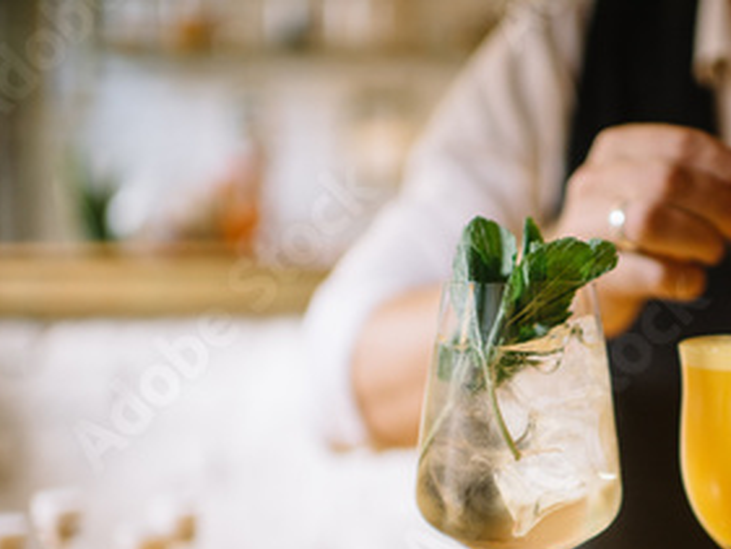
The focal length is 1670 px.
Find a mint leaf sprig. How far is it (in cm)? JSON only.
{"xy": [521, 292], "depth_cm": 55.9}
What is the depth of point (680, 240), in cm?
72.8
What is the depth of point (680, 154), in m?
0.721
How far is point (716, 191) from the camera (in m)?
0.718
